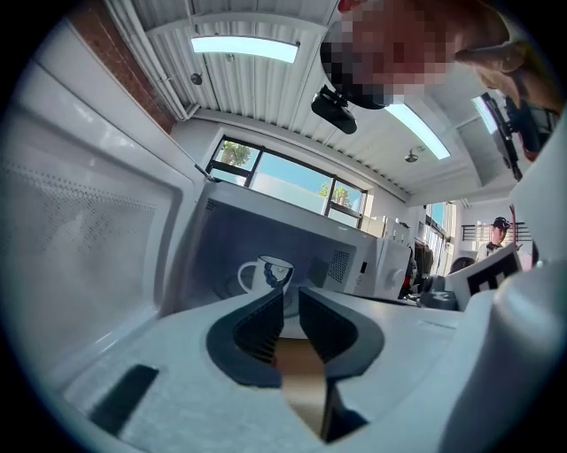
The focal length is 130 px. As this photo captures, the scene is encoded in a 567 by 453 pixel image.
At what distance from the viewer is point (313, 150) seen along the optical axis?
2526 mm

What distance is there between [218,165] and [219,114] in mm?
1132

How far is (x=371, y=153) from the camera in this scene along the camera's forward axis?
219.4 cm

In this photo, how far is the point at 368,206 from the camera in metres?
2.883

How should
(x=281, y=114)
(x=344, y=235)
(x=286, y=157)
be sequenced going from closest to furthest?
(x=344, y=235)
(x=281, y=114)
(x=286, y=157)

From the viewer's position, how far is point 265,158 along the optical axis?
9.068ft

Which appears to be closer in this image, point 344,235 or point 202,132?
point 344,235

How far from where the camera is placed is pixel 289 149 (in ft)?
8.479

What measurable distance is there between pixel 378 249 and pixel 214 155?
10.997 ft

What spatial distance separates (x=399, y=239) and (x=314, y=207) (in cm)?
196.2

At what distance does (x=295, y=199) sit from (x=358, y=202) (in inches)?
64.15

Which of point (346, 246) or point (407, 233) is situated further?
point (407, 233)

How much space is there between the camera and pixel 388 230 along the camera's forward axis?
2237mm

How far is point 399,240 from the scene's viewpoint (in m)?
2.306

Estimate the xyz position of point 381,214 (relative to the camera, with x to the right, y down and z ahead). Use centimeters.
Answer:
(228.4, -30.2, 276.7)

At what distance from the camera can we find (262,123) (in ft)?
7.598

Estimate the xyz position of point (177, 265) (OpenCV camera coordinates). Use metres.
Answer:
(-0.161, 0.058, 0.164)

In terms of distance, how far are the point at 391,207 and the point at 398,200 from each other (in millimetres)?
394

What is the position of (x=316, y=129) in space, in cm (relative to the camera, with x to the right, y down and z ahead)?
(59.4, -185.2, 215.8)

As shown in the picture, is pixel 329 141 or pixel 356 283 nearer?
pixel 356 283

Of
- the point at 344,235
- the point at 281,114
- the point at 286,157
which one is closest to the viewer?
the point at 344,235

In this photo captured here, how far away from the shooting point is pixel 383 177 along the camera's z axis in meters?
2.720
